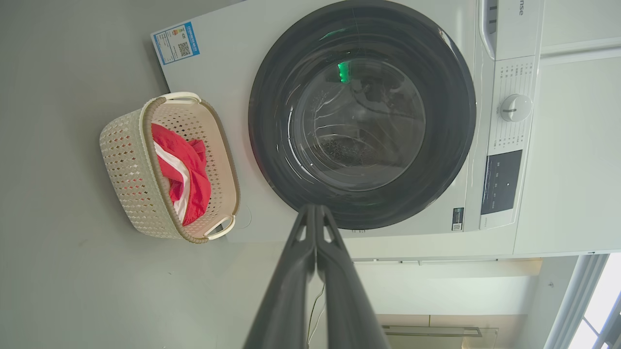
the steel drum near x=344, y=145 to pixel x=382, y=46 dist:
209 millimetres.
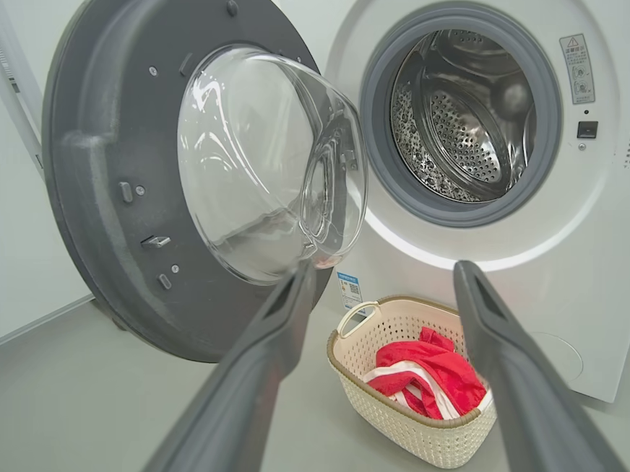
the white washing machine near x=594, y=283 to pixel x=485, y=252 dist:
152 millimetres.
